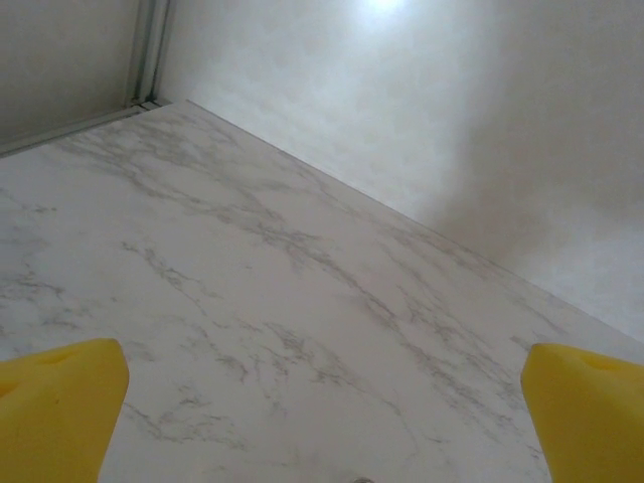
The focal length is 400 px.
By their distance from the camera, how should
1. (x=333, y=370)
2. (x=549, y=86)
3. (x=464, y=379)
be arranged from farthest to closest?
(x=549, y=86)
(x=464, y=379)
(x=333, y=370)

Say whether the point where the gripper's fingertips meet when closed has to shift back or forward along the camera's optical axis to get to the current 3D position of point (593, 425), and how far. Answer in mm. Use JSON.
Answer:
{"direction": "back", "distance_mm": 24}

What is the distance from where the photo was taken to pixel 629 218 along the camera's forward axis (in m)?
0.531

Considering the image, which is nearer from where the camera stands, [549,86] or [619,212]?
[549,86]

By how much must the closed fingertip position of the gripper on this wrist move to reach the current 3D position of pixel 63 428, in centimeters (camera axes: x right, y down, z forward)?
(-4.9, 0.6, -2.2)

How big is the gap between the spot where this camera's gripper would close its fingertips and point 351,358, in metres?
0.261

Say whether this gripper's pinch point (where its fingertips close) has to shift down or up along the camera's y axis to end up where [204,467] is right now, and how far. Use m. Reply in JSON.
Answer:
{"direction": "down", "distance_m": 0.104}

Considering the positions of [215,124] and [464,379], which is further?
[215,124]

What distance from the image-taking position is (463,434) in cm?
32.9

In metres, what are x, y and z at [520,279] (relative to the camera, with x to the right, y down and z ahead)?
(0.313, 0.062, 0.613)

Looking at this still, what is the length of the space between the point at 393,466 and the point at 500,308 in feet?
1.006

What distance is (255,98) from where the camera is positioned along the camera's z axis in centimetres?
59.0

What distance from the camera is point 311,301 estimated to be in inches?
14.93

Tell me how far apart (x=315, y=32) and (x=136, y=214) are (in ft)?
1.116

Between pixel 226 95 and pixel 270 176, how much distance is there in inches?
6.55

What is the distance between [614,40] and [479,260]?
0.315 m

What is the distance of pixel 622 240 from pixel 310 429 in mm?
525

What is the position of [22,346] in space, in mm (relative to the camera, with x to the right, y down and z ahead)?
(-183, 66, 240)

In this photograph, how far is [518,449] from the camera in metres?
0.341

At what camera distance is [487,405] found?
36.8 cm

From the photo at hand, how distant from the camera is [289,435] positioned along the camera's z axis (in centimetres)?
26.6

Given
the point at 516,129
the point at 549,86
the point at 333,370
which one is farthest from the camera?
the point at 516,129

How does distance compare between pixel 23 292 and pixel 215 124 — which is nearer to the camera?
pixel 23 292

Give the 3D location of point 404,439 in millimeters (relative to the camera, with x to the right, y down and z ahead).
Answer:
(64, 153, 301)

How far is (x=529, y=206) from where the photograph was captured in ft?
1.833

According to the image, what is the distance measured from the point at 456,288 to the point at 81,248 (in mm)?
421

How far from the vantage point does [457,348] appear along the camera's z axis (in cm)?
41.4
